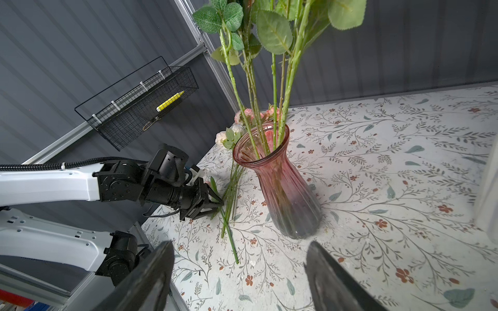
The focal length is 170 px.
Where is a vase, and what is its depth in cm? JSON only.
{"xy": [293, 204], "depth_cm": 30.8}
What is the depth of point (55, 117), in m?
0.558
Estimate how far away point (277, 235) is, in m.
0.387
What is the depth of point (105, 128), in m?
0.624
